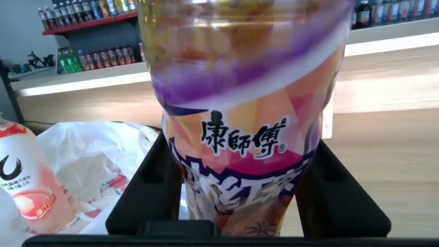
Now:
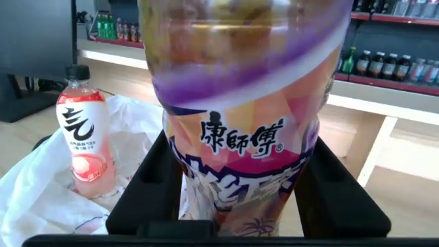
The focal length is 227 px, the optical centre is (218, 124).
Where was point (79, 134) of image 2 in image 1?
[6, 173]
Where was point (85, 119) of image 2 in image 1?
[5, 155]
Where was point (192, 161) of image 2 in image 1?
on the gripper
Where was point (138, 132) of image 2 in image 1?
[96, 153]
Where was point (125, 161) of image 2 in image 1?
[87, 186]
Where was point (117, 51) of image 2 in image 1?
[58, 80]
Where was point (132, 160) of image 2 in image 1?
[94, 183]
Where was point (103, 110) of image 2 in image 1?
[29, 141]
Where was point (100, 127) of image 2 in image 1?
[31, 160]
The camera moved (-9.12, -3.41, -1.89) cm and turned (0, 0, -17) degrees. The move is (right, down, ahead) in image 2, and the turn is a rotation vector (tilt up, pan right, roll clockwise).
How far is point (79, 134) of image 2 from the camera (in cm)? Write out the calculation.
Same point in image 1: (6, 173)
Lens distortion: small
With the camera's turn undone = (6, 173) rotated by (0, 0, 17) degrees = (1, 109)
Parallax in x = 1 - 79 = -78 px
Pixels from centre = 1 - 218 = -217 px
Depth = (focal length × move right - pixels from centre × move ahead) / parallax = (227 × (-9.12) - (-217) × (-1.89)) / (-78) = (-2070.24 - 410.13) / (-78) = -2480.37 / (-78) = 31.8 cm
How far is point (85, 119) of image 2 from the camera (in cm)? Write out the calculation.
Same point in image 1: (5, 155)
Lens distortion: small
With the camera's turn undone = (5, 155) rotated by (0, 0, 17) degrees = (5, 91)
Parallax in x = 5 - 85 = -80 px
Pixels from centre = 5 - 218 = -213 px
Depth = (focal length × move right - pixels from centre × move ahead) / parallax = (227 × (-9.12) - (-213) × (-1.89)) / (-80) = (-2070.24 - 402.57) / (-80) = -2472.81 / (-80) = 30.9 cm
